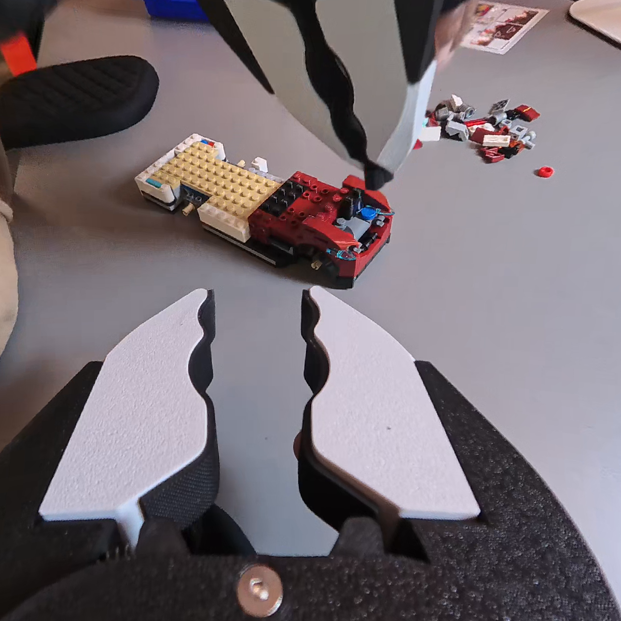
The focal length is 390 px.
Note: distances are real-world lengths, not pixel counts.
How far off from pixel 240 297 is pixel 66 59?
0.445 metres

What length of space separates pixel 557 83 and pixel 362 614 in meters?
0.414

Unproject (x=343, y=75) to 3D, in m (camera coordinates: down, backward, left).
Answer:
(-0.094, -0.161, -0.011)

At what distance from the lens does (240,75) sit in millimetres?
390

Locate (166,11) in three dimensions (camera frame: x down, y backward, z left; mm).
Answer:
(-372, -471, 185)

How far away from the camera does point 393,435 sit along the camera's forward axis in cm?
7.7

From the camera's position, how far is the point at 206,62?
1.348 feet

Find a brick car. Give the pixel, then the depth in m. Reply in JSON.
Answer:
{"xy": [268, 205], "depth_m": 0.238}

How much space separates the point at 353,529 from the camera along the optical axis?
0.060m

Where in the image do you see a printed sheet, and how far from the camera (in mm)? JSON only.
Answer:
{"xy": [499, 25], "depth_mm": 411}

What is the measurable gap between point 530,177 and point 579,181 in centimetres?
2.8

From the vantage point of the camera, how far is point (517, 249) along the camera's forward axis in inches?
9.76

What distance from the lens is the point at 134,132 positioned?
13.46 inches

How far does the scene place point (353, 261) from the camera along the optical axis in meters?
0.214

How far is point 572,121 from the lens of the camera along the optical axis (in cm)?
31.7

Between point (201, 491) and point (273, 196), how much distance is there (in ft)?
0.658
